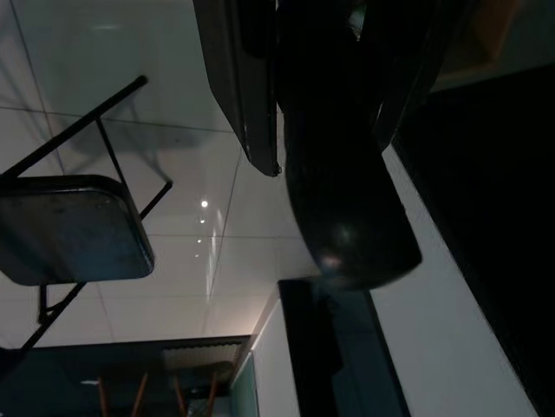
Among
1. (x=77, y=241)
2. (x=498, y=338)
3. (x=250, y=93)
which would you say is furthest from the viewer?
(x=77, y=241)

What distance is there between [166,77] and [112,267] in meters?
0.507

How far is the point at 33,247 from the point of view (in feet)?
2.562

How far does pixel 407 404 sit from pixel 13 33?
1.262 metres

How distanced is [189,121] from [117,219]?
1.263 ft

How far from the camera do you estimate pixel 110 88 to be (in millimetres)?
880

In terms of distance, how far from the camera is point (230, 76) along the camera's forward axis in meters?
0.065

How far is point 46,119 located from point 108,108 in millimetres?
256

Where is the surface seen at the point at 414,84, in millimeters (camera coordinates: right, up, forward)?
(28, 27, 70)

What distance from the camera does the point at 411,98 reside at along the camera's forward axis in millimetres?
73

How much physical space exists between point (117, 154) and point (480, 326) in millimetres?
1032

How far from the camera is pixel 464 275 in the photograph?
681 mm

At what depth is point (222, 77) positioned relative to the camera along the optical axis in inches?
2.70

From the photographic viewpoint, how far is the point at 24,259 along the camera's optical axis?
2.656 ft

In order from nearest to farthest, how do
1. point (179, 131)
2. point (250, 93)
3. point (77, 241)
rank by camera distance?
point (250, 93) < point (77, 241) < point (179, 131)

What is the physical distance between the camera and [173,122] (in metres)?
0.982

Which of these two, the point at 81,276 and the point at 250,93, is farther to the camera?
the point at 81,276

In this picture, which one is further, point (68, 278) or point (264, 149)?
point (68, 278)

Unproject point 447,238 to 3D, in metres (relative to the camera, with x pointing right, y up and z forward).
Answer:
(0.358, -0.049, 0.723)

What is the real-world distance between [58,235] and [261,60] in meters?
0.858

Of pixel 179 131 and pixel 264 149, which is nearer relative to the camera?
pixel 264 149

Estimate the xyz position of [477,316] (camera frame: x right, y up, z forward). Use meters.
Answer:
(0.380, -0.194, 0.651)

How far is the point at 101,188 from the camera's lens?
67.3 cm
